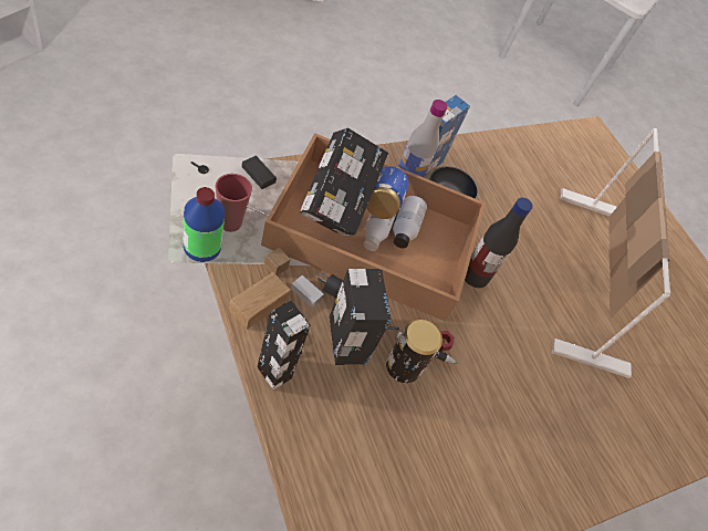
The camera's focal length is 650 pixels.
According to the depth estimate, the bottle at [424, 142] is 1.28 meters from the camera.
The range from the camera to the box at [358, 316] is 1.01 meters.
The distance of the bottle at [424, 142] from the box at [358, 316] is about 0.44 meters.
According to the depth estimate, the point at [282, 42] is 2.54 meters from the camera.
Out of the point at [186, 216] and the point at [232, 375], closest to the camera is the point at [186, 216].
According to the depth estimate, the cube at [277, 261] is 1.19 meters from the camera.
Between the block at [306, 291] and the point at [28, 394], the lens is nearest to the block at [306, 291].
